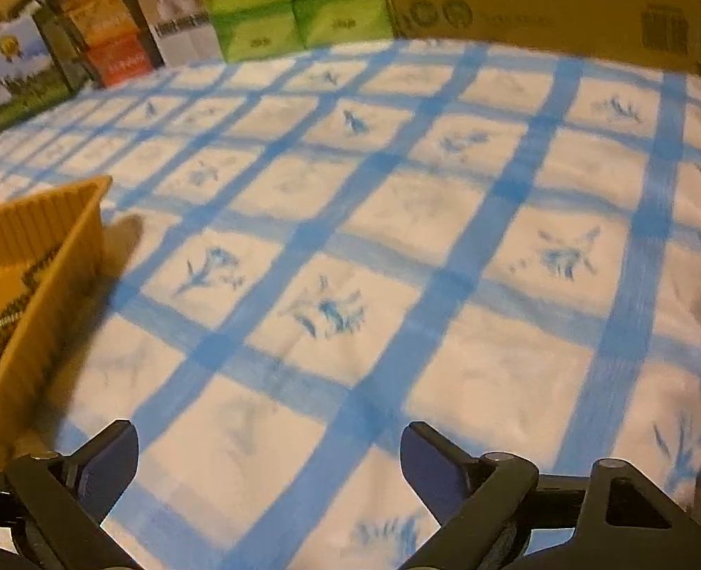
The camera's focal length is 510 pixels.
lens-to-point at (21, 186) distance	61.2 centimetres
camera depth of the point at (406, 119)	49.6 centimetres
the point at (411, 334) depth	31.1 centimetres
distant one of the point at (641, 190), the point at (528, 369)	The point at (641, 190)
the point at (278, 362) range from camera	31.4 centimetres
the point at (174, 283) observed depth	38.8 centimetres
